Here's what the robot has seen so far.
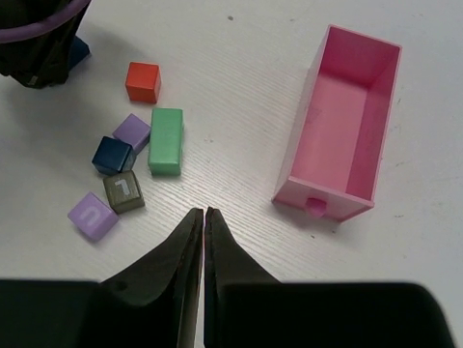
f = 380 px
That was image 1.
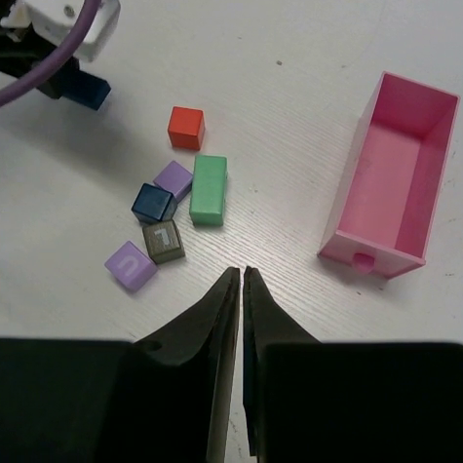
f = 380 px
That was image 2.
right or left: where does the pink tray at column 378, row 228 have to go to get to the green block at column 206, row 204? Left
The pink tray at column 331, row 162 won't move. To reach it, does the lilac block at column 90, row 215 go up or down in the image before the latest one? Up
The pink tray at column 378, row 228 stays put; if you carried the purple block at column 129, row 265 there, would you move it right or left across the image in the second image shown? Right
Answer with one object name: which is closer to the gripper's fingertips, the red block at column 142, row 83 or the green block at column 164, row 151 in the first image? The green block
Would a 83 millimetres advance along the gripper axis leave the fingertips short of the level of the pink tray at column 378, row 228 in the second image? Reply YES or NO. YES
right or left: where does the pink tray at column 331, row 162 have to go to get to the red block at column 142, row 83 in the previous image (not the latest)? Left
